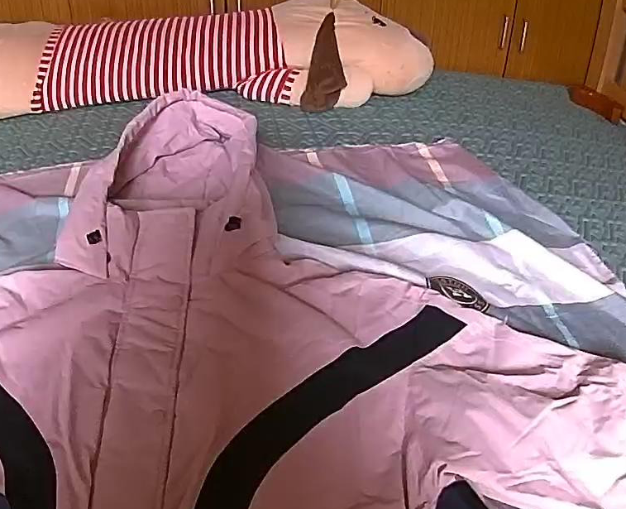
Question: the depth at pixel (451,69)?
Answer: 131.7 cm.

Question: Find the pink jacket. Give the pixel, then the depth in centimetres.
Answer: (168,468), 37.9 cm

